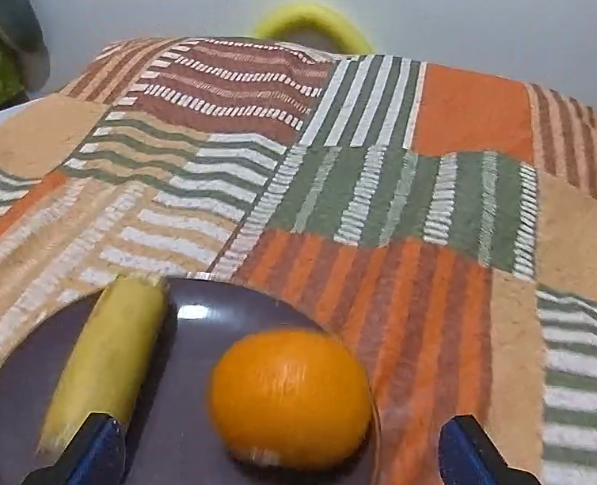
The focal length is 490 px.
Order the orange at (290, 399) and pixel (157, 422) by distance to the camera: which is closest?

the orange at (290, 399)

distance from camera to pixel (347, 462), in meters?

roughly 0.203m

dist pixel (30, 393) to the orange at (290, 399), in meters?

roughly 0.140m

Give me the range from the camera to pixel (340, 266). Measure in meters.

roughly 0.324m

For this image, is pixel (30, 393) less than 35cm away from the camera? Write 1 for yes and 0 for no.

1

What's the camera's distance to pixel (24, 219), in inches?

roughly 13.7in

